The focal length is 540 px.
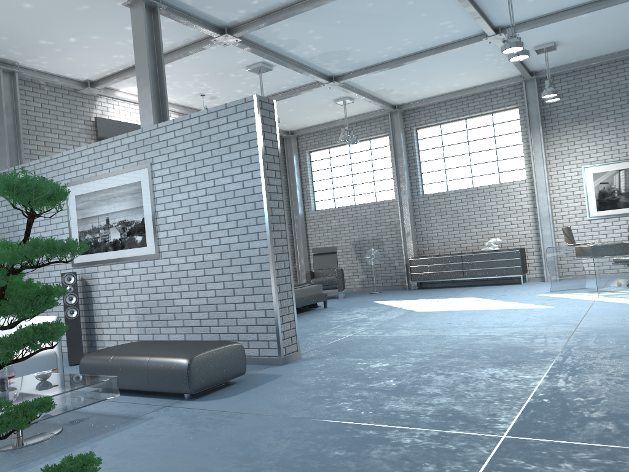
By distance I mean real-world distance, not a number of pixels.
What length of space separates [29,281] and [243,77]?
7779 mm

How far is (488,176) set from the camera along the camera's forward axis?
11298 mm

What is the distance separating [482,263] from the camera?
1069cm

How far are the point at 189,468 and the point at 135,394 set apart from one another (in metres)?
1.91

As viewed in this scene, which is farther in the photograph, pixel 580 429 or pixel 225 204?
pixel 225 204

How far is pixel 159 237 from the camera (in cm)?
575

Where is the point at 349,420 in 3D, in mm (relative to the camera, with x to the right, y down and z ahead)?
(205, 1072, 3165)

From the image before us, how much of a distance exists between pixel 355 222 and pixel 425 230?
1730mm

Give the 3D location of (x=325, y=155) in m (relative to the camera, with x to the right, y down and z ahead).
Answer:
(0.26, -1.98, 13.33)

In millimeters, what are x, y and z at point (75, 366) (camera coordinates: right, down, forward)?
(-2648, 1445, 6029)

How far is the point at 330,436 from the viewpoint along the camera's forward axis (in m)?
2.93

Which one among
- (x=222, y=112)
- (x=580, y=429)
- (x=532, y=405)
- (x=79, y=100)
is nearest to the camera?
(x=580, y=429)

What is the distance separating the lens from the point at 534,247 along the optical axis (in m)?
10.7

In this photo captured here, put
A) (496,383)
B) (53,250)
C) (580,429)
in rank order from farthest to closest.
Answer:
(496,383) > (580,429) > (53,250)

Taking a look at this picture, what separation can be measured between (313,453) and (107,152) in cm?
463

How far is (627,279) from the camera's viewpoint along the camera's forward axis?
739cm

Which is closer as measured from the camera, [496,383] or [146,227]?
[496,383]

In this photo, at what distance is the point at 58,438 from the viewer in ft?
11.1

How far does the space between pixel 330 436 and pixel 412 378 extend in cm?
124

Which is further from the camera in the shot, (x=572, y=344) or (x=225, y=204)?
(x=225, y=204)

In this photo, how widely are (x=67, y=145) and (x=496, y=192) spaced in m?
7.95

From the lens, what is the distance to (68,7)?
6.12m

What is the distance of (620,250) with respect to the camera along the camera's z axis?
7428mm
